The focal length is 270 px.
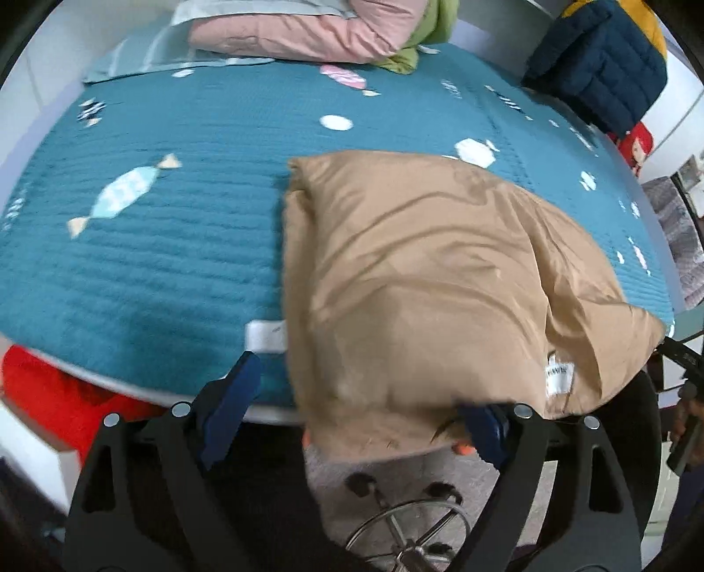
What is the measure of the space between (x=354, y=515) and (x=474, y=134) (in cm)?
89.0

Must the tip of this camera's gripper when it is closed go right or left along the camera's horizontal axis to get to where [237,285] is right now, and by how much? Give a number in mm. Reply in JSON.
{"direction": "left", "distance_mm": 98}

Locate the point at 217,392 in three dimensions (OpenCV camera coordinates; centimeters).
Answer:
(-4.5, 3.7, 7.7)

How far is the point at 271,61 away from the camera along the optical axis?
1.255 ft

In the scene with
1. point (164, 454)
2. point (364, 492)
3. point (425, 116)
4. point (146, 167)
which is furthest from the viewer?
point (364, 492)

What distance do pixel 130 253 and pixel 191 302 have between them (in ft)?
0.323

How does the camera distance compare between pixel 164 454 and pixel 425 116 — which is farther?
pixel 425 116

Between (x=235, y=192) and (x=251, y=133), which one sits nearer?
(x=235, y=192)

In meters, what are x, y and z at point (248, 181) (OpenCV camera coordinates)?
(-0.112, -0.110, 0.262)

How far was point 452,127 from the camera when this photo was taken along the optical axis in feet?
1.327

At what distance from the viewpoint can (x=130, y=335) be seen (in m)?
0.179

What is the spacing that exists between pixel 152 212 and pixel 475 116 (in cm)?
59.7

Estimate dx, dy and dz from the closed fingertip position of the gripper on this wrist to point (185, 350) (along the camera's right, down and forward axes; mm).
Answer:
(-138, 21, 59)

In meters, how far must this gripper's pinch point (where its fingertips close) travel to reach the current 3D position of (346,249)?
0.074

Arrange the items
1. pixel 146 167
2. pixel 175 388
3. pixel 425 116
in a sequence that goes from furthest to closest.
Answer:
pixel 425 116 > pixel 146 167 > pixel 175 388

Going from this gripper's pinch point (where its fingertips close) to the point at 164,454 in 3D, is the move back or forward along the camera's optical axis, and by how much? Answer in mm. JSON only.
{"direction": "back", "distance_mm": 83}

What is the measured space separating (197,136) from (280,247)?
0.719 feet

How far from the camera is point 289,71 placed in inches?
14.84

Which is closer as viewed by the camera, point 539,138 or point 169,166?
point 169,166

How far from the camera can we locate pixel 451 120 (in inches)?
16.33

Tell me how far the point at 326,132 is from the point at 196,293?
262 millimetres

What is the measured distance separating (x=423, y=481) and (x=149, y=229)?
0.785 metres

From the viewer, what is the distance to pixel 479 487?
0.579 meters

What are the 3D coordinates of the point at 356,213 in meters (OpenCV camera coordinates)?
(0.003, -0.050, 0.190)

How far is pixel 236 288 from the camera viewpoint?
0.217 metres

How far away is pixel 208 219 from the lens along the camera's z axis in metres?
0.235

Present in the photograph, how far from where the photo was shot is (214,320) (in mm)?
204
